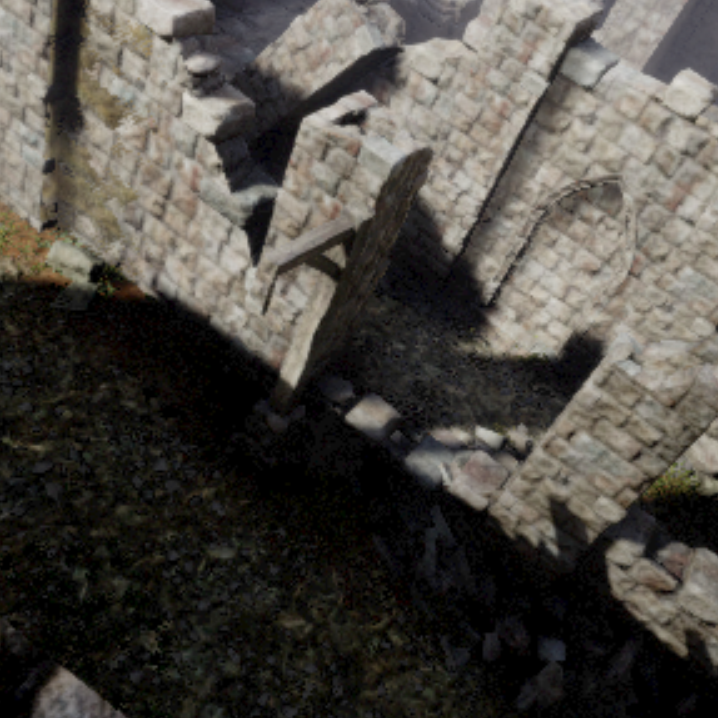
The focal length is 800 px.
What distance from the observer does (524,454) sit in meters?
13.9

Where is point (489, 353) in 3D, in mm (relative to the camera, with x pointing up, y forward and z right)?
(119, 15504, 2586)

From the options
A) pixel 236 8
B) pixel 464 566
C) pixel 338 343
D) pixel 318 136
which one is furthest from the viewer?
pixel 236 8

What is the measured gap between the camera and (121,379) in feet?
40.6

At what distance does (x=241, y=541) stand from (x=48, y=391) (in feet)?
11.6

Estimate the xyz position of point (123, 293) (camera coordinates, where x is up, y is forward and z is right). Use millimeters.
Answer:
(1102, 13579, -3827)

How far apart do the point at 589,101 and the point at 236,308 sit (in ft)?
22.0

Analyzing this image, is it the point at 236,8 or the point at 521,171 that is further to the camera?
the point at 236,8

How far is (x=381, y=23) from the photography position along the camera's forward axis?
48.2 ft

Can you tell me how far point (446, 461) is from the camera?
12.5 metres

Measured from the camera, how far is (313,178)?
10.0 m

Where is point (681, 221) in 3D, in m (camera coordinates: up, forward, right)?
(2.33, 12.99, 5.46)

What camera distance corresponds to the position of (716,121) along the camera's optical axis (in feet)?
39.2

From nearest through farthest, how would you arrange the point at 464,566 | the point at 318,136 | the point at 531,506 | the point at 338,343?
the point at 318,136, the point at 531,506, the point at 464,566, the point at 338,343

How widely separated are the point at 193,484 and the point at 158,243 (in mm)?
3915

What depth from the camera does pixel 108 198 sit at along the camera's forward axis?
1294 cm

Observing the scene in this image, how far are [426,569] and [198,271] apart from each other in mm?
5690

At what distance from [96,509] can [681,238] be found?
10.0 meters

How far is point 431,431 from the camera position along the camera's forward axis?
44.6 feet

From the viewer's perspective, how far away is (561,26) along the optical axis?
12.2 metres

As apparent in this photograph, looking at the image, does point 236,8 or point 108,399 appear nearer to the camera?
point 108,399

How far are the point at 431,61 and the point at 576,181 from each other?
3.38 metres

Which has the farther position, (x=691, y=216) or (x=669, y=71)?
(x=669, y=71)
